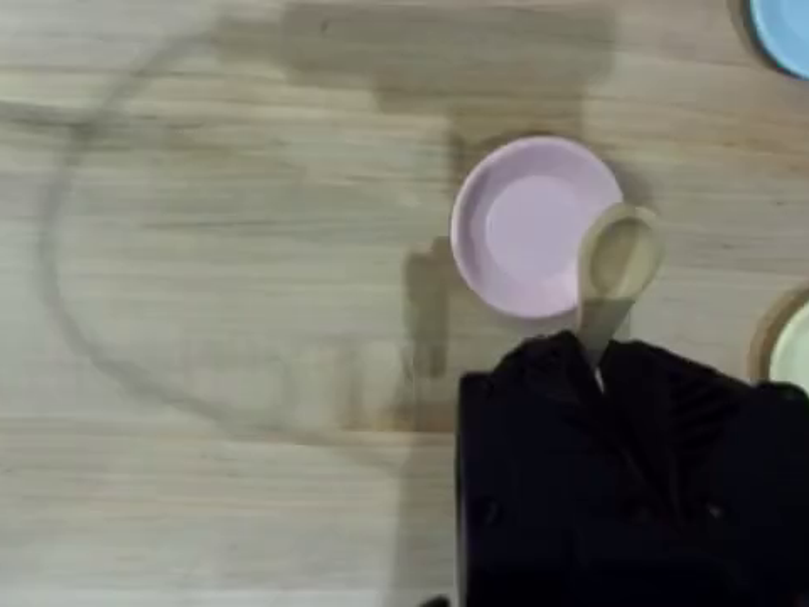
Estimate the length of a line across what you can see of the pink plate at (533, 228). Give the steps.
Actual size: about 7.9 cm
Edges: (491, 305), (570, 140)
Size in pixels = sqrt((570 - 491)^2 + (305 - 140)^2) = 183 px
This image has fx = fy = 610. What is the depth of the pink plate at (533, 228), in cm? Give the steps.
Distance = focal length * actual size / size in pixels = 610 * 7.9 / 183 = 26.3 cm
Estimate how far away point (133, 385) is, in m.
0.280
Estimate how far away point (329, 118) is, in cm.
26.0
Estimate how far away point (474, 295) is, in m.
0.287
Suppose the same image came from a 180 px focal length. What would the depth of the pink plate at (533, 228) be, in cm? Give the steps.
Distance = focal length * actual size / size in pixels = 180 * 7.9 / 183 = 7.8 cm
